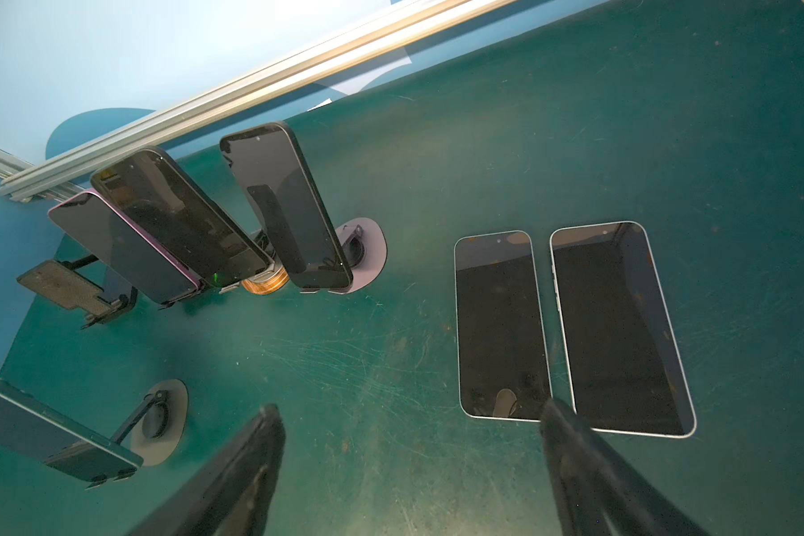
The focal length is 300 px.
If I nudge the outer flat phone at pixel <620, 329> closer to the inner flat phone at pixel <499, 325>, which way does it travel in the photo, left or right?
left
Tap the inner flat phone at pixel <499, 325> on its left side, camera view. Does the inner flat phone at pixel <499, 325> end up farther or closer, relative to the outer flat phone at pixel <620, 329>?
closer
